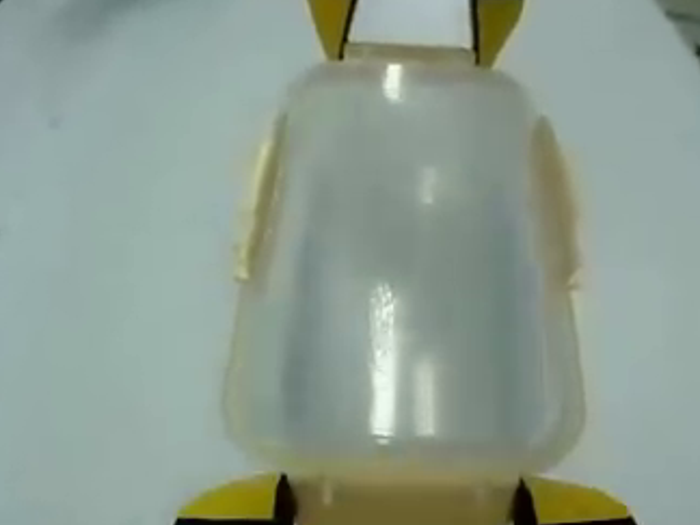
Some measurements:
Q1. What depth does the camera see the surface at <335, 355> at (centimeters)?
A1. 19.2 cm, roughly.

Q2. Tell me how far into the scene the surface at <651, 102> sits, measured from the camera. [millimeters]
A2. 278 mm or so.

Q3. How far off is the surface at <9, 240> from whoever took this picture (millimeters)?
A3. Close to 299 mm.

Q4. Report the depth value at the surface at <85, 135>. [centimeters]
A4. Around 34.1 cm.

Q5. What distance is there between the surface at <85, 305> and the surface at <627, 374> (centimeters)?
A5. 31.7 cm or so.

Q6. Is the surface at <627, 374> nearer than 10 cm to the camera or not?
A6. No

